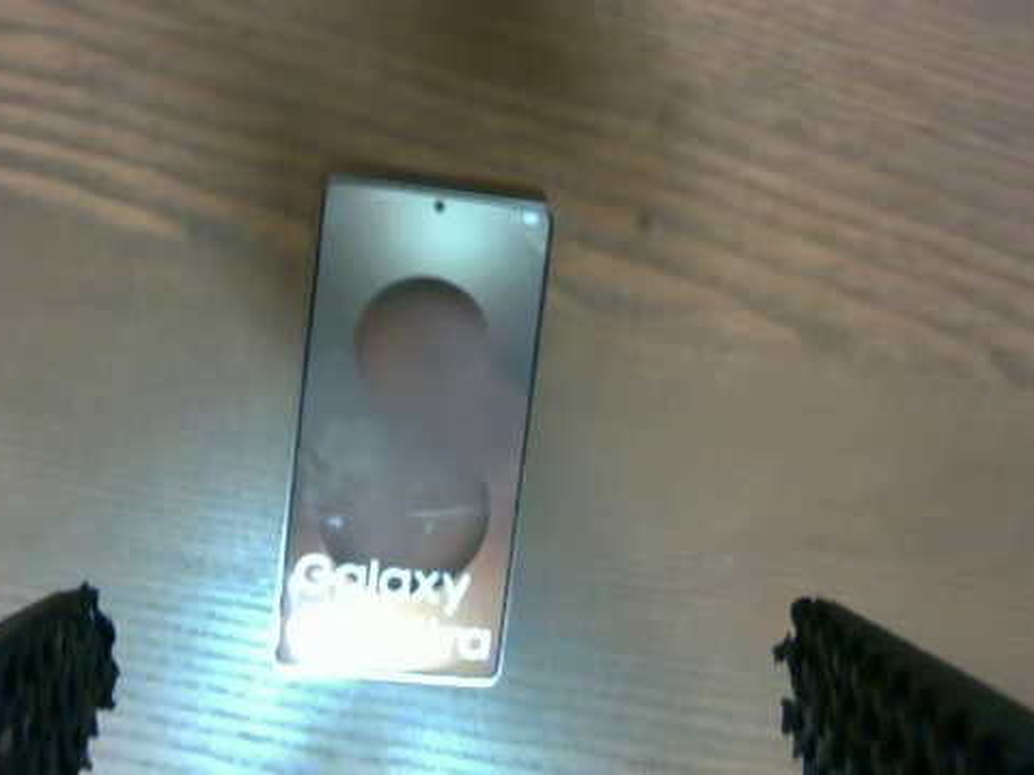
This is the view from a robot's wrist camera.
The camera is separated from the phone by 22.8 centimetres.
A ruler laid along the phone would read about 16.4 centimetres.
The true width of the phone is 7.5 centimetres.
